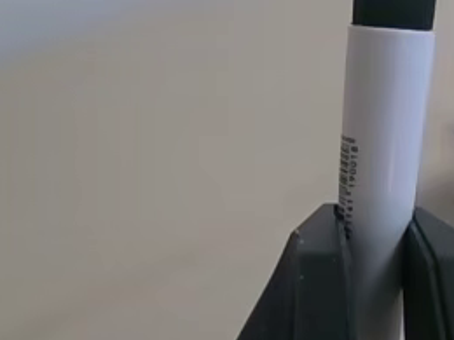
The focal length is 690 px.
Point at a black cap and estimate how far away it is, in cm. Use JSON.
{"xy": [390, 4], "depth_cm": 11.4}
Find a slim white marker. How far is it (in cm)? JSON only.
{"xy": [390, 51], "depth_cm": 11.5}
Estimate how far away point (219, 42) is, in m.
0.87
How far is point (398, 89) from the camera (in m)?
0.12
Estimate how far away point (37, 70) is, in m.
0.91
